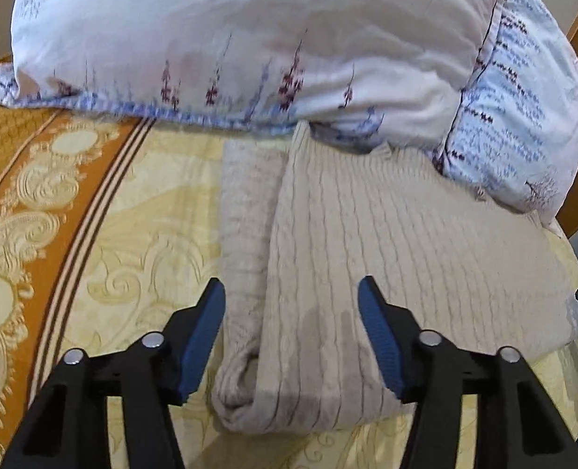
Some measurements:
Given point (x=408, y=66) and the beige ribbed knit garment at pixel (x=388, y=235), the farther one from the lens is point (x=408, y=66).
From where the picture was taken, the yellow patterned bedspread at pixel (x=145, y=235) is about 16.5 cm away.
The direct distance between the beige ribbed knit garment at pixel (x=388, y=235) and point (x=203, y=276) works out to 13.4 cm.
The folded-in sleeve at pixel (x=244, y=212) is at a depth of 18.2 cm.
